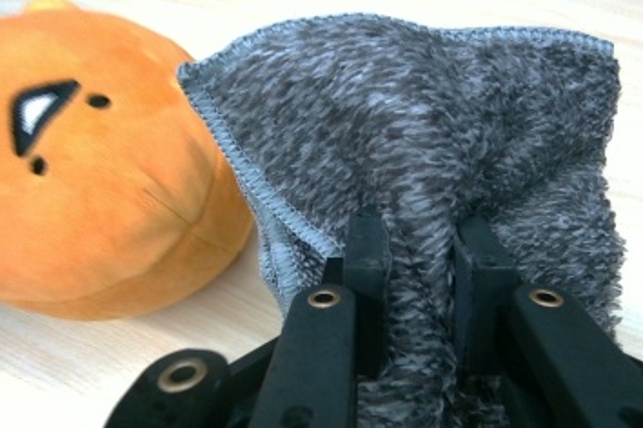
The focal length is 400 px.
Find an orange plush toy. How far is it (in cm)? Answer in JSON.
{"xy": [124, 222], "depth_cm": 13.7}
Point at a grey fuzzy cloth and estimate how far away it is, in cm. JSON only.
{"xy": [436, 124], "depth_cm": 8.5}
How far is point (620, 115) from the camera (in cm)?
23.6
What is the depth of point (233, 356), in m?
0.179
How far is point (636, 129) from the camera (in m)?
0.229
